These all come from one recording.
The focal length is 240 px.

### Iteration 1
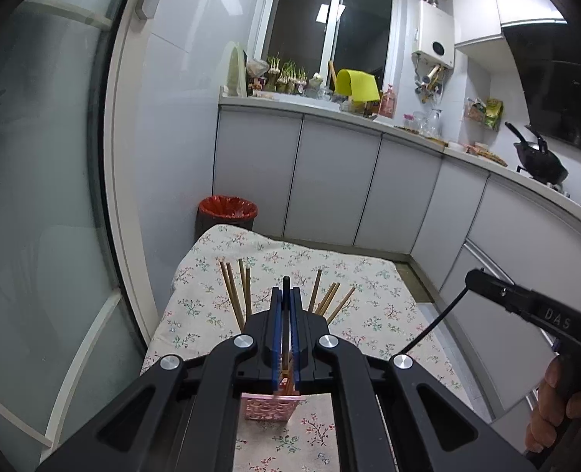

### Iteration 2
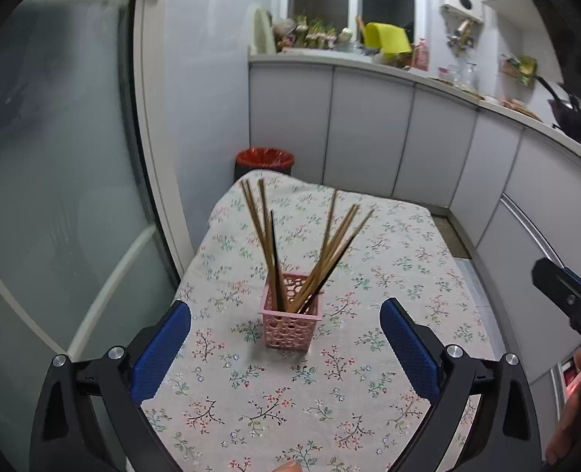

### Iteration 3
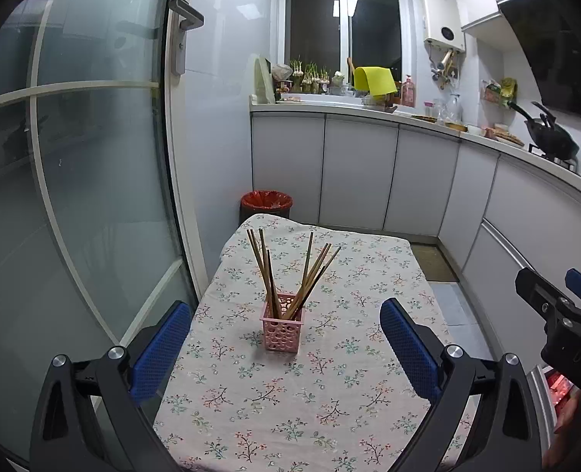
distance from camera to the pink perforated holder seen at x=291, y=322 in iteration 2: 11 inches
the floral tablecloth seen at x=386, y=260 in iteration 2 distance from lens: 19 inches
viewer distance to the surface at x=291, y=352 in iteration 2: 13 inches
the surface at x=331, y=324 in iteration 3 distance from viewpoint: 20 inches
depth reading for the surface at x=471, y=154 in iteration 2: 37 inches
